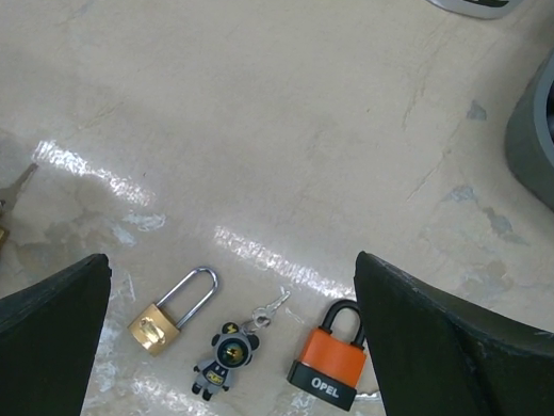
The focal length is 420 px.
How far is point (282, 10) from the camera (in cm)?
34.8
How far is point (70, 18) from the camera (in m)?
0.345
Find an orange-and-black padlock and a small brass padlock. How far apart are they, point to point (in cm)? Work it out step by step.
Orange-and-black padlock: pixel (327, 370), depth: about 28.6 cm
Small brass padlock: pixel (155, 331), depth: about 30.0 cm
Gap in the image plane: about 12.3 cm
Depth gap = 30.0 - 28.6 = 1.4 cm
Straight-line distance = sqrt(gap in the image plane^2 + depth gap^2) = sqrt(12.3^2 + 1.4^2) = 12.4 cm
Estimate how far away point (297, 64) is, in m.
0.341
